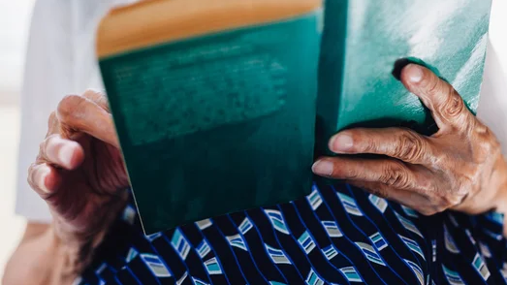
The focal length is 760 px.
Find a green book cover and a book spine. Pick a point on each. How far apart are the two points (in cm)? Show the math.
Green book cover: pixel (216, 120), depth ≈ 46.9 cm
Book spine: pixel (331, 71), depth ≈ 47.4 cm
Difference in the image plane ≈ 7.8 cm
Depth difference = 47.4 - 46.9 = 0.5 cm
Straight-line distance = sqrt(difference in the image plane^2 + depth difference^2) = sqrt(7.8^2 + 0.5^2) = 7.8 cm
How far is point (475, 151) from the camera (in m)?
0.57
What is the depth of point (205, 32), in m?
0.42
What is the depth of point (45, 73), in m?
0.67
